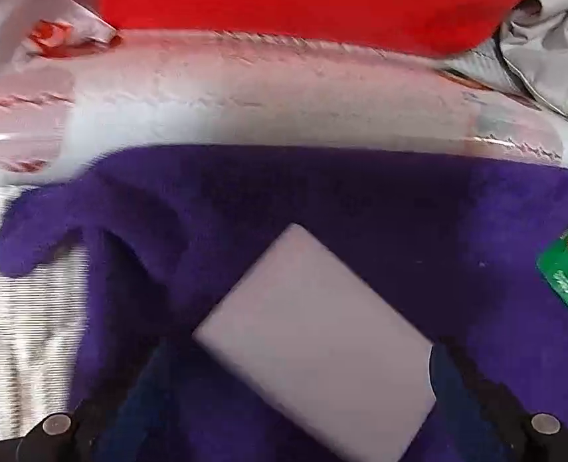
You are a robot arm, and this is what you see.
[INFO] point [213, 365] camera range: 14.0 centimetres
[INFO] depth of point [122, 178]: 12.0 centimetres
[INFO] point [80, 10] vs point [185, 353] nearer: point [185, 353]
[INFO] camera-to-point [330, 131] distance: 14.8 centimetres
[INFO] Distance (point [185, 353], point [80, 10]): 16.7 centimetres
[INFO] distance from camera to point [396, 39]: 20.4 centimetres
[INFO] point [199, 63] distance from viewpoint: 14.7 centimetres
